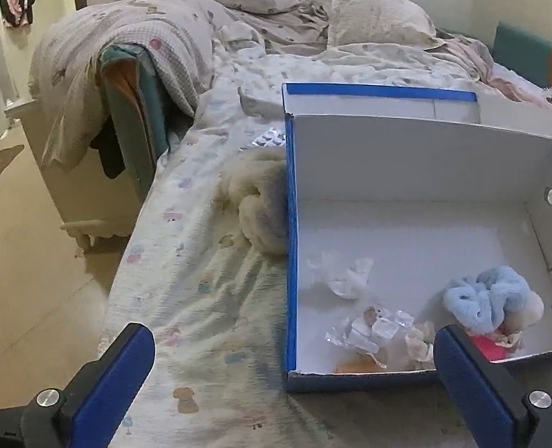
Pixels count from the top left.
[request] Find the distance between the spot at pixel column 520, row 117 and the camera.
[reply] 381 mm.
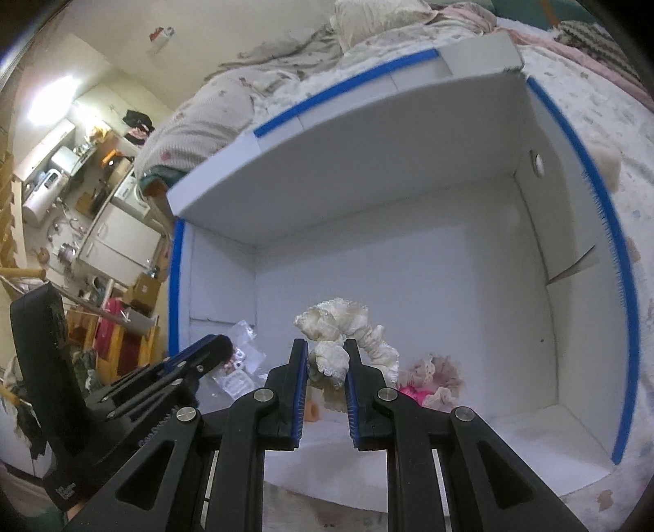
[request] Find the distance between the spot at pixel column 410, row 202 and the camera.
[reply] 228 mm.
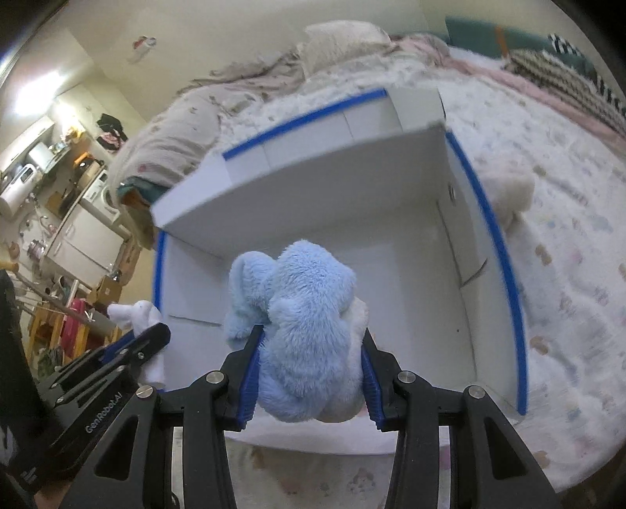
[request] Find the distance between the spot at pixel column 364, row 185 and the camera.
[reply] 229 mm.
